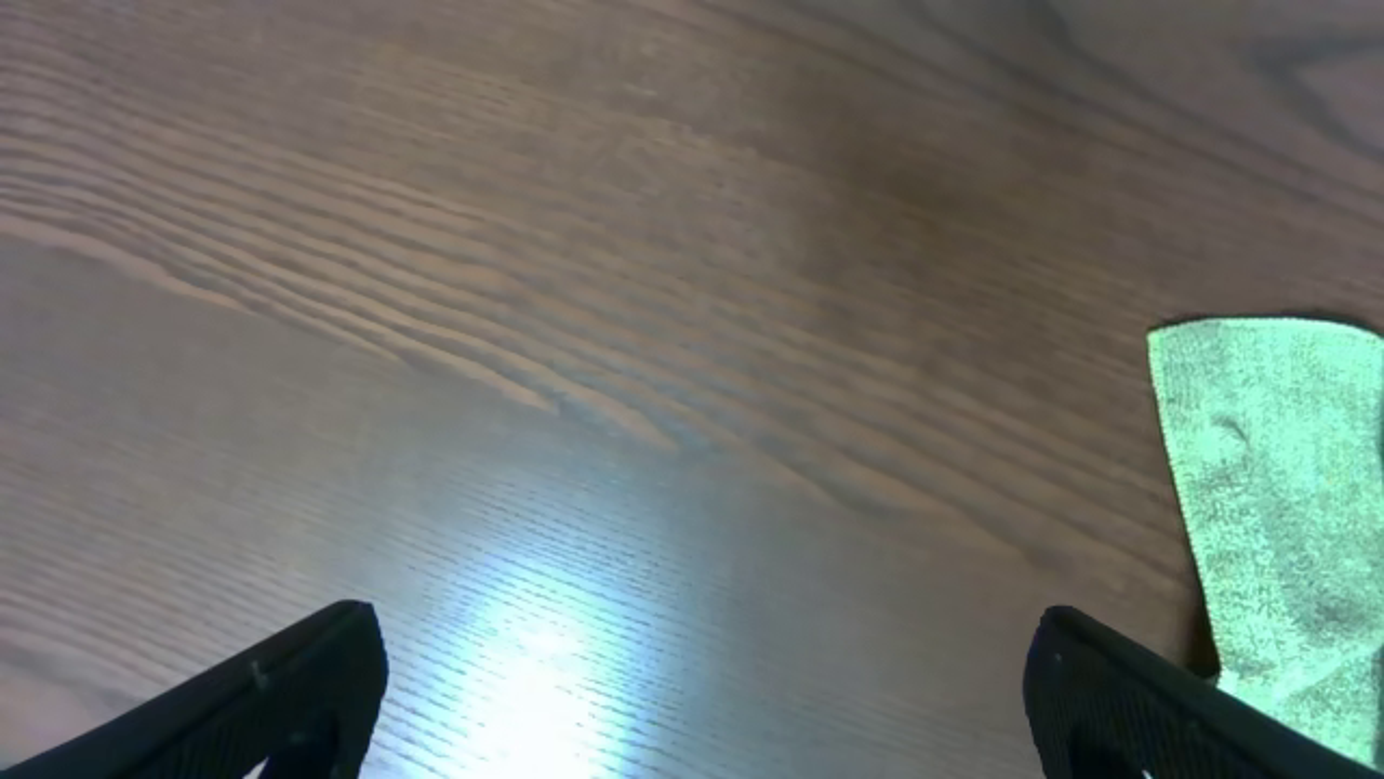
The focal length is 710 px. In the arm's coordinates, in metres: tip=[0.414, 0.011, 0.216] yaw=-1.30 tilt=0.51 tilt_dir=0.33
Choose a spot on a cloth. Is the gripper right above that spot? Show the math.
Cloth: pixel (1279, 498)
Spot straight below the gripper: (707, 491)
Offset right in the picture ≈ 0.250 m
Offset up in the picture ≈ 0.000 m
Picture right, in the arm's axes = (cos(yaw), sin(yaw)) = (cos(-1.30), sin(-1.30)) = (0.267, -0.964)
Picture up, in the arm's axes = (-sin(yaw), cos(yaw)) = (0.964, 0.267)
Move = offset right × picture right + offset up × picture up = 0.250 × (0.267, -0.964) + 0.000 × (0.964, 0.267) = (0.067, -0.241) m
New position = tip + move = (0.414, 0.011) + (0.067, -0.241) = (0.481, -0.230) m
Distance to move = √(0.067² + (-0.241)²) = 0.250 m
Lined up (within 0.02 m)? 0.250 ≥ 0.02, so no
